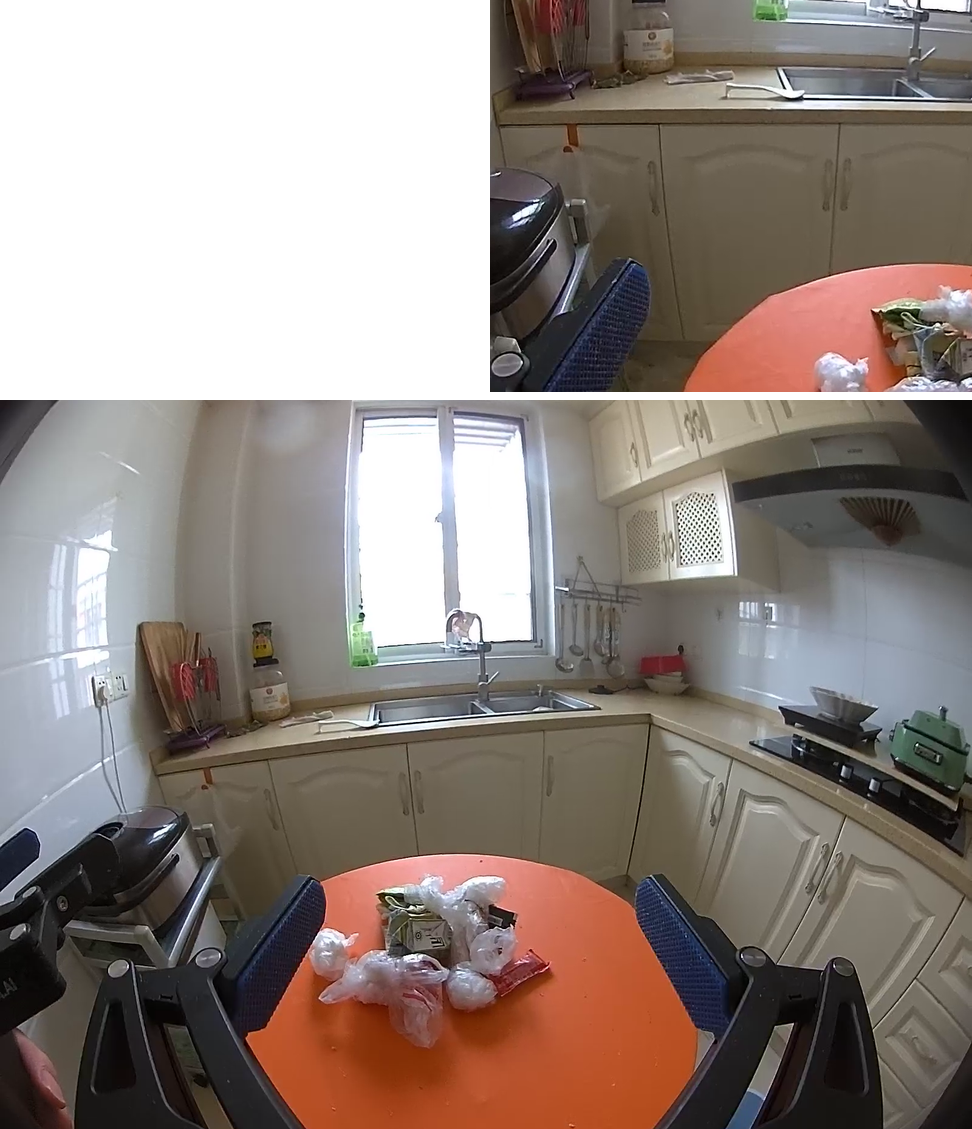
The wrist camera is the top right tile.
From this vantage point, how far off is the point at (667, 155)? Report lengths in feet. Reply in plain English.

The point at (667, 155) sits about 4.1 ft away.

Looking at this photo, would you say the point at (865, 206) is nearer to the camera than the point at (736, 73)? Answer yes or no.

yes

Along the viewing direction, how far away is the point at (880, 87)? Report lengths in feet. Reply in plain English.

Roughly 5.0 ft from the viewpoint.

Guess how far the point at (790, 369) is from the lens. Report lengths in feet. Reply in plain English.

The point at (790, 369) sits about 1.8 ft away.

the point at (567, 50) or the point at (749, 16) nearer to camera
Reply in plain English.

The point at (567, 50) is closest.

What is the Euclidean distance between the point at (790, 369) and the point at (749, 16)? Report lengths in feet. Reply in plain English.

~4.4 ft

